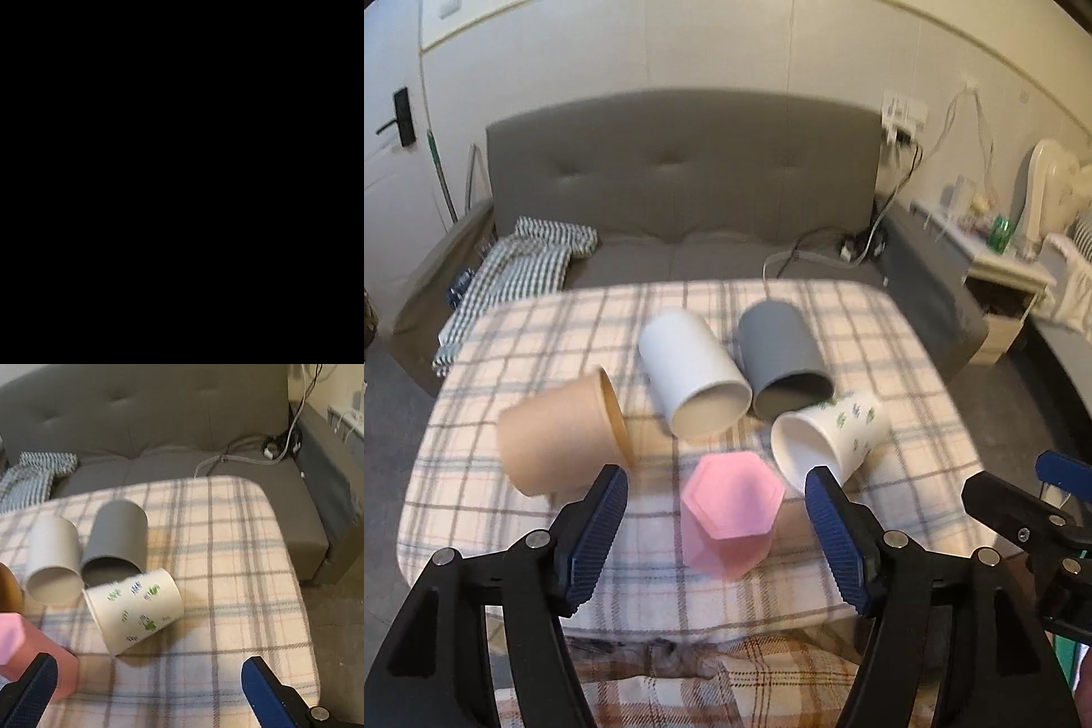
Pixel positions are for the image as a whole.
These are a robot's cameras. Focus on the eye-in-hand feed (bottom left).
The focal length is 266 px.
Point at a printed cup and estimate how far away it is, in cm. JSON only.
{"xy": [138, 610], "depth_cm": 23.4}
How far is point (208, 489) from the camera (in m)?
0.399
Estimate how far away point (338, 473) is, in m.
0.488
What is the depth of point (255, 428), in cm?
76.0
